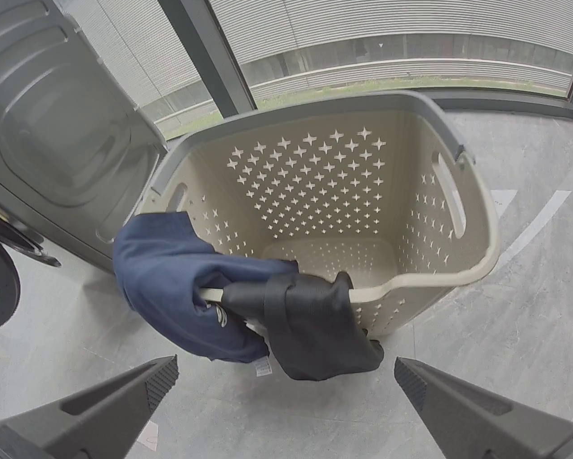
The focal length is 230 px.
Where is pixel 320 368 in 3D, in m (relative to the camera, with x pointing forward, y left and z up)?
(0.278, -0.046, -0.184)

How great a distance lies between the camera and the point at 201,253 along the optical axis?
11.51 inches

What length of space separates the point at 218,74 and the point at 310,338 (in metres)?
0.803

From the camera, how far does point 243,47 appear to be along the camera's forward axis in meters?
0.717

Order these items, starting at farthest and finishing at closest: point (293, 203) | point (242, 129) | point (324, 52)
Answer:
point (324, 52)
point (293, 203)
point (242, 129)

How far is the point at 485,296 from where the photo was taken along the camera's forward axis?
0.398 meters

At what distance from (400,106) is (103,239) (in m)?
0.594

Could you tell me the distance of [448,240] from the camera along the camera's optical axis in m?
0.228

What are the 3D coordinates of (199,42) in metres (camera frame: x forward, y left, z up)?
(0.573, 0.257, 0.572)

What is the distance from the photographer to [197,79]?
0.817 metres

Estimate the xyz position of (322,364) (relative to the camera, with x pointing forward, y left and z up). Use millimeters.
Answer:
(261, -45, -166)

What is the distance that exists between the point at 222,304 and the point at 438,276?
18.3 centimetres

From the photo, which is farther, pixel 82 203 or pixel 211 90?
pixel 211 90

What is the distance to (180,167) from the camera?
34.6cm

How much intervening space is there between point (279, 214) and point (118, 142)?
42.4 centimetres

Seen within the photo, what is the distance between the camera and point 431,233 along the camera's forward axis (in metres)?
0.284

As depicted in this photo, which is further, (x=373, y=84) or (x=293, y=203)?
(x=373, y=84)

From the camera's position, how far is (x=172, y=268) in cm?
20.2

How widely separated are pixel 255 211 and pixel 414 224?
317 mm

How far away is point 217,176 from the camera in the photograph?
40.8 centimetres

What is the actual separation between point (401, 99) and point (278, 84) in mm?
728

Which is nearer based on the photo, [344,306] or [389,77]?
[344,306]

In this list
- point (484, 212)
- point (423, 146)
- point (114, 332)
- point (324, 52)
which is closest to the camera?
point (484, 212)
